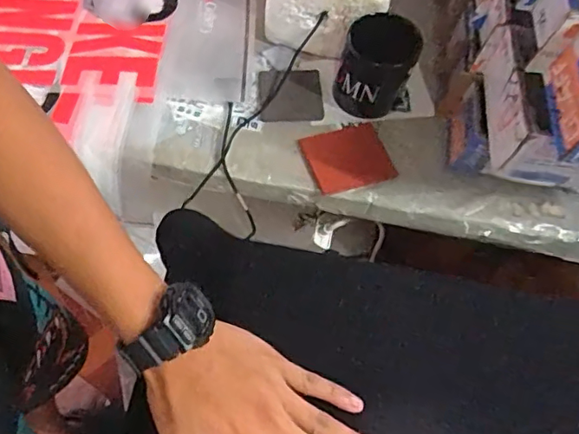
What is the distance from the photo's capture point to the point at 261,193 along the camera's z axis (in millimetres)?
637

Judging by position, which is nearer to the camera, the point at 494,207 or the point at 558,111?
the point at 558,111

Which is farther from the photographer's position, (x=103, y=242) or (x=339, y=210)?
(x=339, y=210)

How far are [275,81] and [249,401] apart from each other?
0.43m

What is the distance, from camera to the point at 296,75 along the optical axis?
26.97 inches

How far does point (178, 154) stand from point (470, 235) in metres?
0.34

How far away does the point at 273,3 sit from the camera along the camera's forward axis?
0.65 m

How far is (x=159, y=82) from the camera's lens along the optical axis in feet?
2.12

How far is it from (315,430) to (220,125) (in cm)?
37.9

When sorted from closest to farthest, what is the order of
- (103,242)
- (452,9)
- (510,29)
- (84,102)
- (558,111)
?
1. (103,242)
2. (558,111)
3. (510,29)
4. (84,102)
5. (452,9)

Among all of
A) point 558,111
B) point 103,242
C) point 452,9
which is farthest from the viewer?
point 452,9

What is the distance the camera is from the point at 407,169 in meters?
0.67

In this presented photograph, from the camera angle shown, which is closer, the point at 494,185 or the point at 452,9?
the point at 494,185

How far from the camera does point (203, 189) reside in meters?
0.64

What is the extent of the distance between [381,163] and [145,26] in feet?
1.16

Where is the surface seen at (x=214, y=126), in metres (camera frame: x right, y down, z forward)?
(-0.093, -0.110, 0.646)

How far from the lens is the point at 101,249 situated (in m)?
0.34

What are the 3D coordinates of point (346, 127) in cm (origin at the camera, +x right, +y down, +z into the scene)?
(6.4, -10.8, 65.5)

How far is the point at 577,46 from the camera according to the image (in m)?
0.48

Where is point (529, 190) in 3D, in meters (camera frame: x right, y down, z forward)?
(0.256, -0.033, 0.645)

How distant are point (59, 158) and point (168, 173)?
31.1cm

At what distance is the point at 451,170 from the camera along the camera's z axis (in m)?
0.65

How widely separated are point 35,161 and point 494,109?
44.9cm
